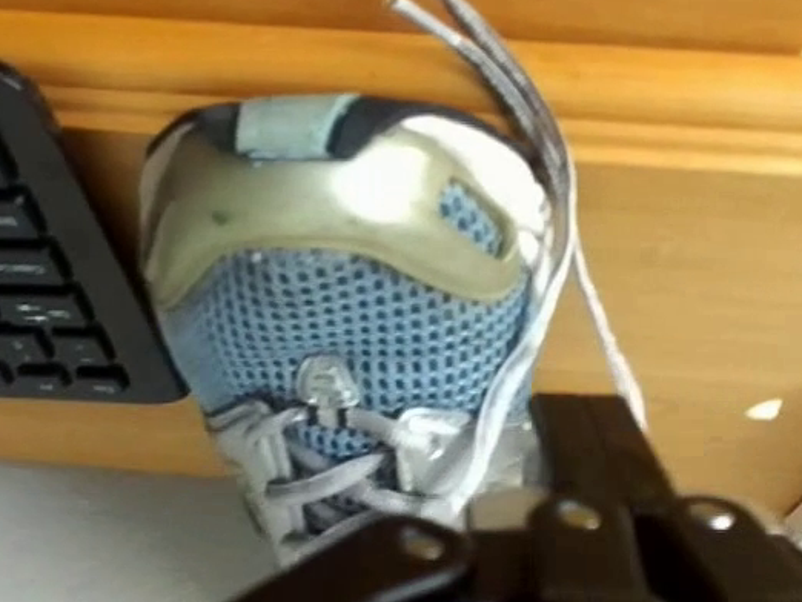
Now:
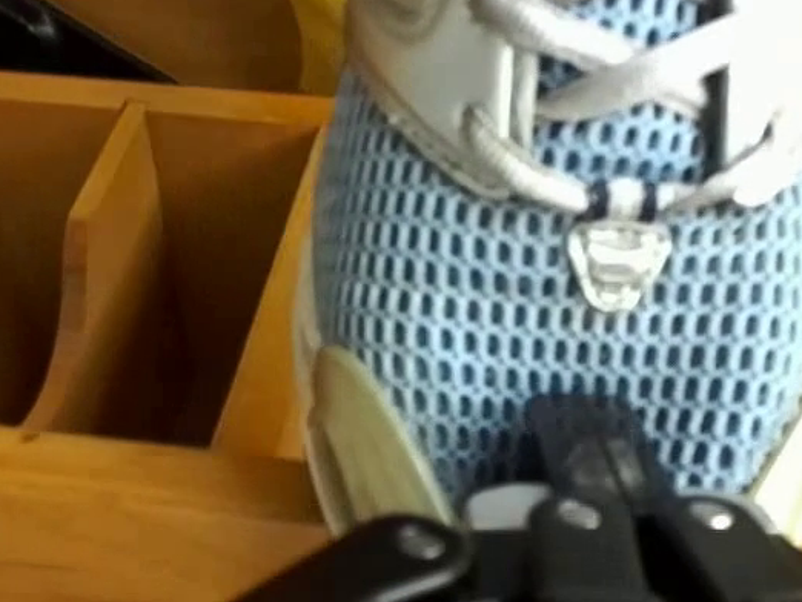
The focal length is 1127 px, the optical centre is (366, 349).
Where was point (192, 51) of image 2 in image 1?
out of view
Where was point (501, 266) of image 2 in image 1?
out of view
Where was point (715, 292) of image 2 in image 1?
out of view
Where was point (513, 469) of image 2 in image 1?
moved
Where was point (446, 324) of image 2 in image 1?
out of view
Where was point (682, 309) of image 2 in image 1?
out of view
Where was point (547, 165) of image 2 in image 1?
out of view
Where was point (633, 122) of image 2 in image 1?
out of view
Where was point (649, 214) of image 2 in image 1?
out of view
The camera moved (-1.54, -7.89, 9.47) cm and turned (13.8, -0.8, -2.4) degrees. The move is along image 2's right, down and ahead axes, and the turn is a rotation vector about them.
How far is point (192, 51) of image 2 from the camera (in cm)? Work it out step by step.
In image 1: out of view, so can't triangulate
Depth: about 56.1 cm
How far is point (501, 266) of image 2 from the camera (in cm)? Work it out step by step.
In image 1: out of view, so can't triangulate
Depth: about 16.8 cm
